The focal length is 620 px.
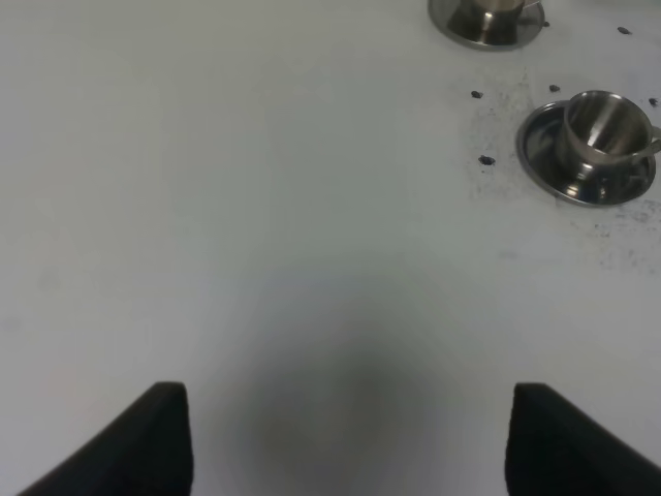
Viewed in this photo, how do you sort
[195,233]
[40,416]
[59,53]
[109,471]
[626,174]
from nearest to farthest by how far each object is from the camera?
[109,471] < [40,416] < [195,233] < [626,174] < [59,53]

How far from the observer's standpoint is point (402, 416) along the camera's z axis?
0.339 meters

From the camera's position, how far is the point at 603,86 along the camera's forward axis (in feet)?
1.583

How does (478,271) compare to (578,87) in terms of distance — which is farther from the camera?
(578,87)

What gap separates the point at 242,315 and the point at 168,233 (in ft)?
0.245

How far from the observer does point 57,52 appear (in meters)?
0.471

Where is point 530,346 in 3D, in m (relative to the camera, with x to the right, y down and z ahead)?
(0.113, 0.055, 0.365)

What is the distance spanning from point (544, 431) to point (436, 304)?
279 millimetres

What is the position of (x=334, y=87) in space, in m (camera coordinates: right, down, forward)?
(-0.002, -0.123, 0.468)

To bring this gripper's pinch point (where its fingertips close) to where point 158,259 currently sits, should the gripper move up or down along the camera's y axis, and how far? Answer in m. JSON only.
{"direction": "up", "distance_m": 0.025}

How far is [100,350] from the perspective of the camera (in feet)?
1.143

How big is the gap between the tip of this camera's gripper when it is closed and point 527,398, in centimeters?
3.3

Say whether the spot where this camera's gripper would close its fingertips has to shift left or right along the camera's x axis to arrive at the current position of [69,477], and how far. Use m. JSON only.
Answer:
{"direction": "left", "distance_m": 0.039}

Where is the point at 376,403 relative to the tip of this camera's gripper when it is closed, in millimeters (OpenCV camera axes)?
(18, 52, 218)

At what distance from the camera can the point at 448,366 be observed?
356 mm

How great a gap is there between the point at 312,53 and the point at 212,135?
0.365 ft

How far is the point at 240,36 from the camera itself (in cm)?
49.2

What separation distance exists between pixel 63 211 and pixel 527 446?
365 mm

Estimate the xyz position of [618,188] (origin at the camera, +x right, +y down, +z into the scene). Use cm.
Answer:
(18.7, -4.2, 42.0)

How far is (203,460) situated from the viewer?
0.105 m

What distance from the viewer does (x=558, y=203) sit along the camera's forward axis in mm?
422

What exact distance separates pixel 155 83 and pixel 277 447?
280mm

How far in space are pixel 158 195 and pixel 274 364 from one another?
0.458ft

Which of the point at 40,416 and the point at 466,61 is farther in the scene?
the point at 466,61

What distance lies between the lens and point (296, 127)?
1.459ft

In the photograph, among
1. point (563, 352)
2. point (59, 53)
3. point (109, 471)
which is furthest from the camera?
point (59, 53)

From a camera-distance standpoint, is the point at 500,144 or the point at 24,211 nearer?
the point at 24,211
